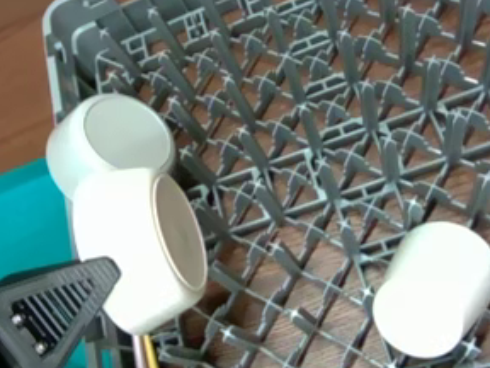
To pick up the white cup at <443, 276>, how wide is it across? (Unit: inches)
~2.6 inches

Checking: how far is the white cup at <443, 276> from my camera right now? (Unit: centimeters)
~35.0 centimeters

